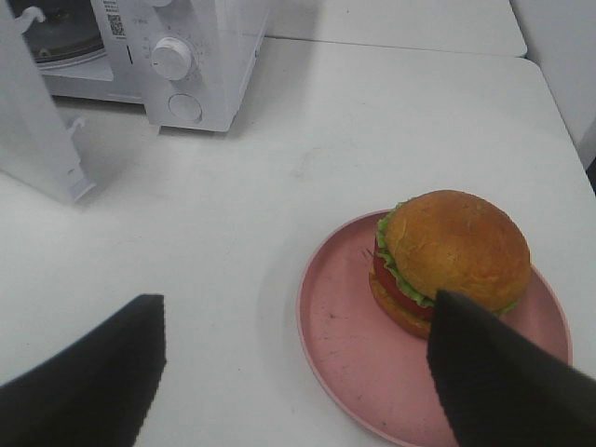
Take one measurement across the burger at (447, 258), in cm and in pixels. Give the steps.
Actual size ≈ 12.3 cm
Edges: (370, 284), (522, 234)
Apparent size = √((522 − 370)² + (284 − 234)²) = 160 px
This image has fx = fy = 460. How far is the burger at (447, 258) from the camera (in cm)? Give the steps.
Depth = focal length × actual size ÷ apparent size = 460 × 12.3 ÷ 160 = 35.4 cm
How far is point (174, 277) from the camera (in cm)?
41.8
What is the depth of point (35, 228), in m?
0.45
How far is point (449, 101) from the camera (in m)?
0.60
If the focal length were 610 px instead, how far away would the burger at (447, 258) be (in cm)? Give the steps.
Depth = focal length × actual size ÷ apparent size = 610 × 12.3 ÷ 160 = 46.9 cm
